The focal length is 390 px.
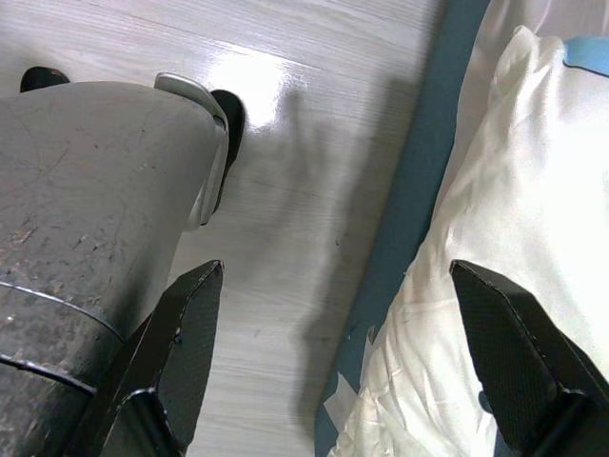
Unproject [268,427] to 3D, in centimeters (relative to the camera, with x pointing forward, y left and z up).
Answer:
(79.1, 7.4, -41.8)

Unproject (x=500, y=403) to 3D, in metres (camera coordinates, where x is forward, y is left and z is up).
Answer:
(0.085, -0.044, -0.040)

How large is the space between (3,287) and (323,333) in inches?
27.97

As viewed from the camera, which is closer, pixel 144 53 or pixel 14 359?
pixel 14 359

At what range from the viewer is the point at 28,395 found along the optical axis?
71 mm

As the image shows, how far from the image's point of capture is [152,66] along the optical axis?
573mm

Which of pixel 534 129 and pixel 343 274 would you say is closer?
pixel 534 129

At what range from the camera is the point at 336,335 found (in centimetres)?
75.7

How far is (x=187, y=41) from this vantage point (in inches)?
22.43

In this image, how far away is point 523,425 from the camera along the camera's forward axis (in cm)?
7.7

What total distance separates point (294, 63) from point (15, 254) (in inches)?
22.69

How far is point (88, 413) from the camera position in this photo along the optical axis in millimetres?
63

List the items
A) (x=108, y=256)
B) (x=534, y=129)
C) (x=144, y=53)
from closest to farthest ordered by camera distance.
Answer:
1. (x=108, y=256)
2. (x=534, y=129)
3. (x=144, y=53)

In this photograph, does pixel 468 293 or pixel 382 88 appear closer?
pixel 468 293

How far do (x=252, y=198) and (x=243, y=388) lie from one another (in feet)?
1.275

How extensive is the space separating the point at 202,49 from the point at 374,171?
336 mm

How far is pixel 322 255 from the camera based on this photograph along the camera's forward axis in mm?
711

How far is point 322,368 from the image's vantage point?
772mm

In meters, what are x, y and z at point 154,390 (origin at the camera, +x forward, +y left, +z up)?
(0.065, 0.026, -0.028)

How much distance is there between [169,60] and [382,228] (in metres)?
0.438

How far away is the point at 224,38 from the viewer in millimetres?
574

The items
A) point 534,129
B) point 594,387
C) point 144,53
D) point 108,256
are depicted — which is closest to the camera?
point 594,387

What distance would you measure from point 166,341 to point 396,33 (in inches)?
25.42
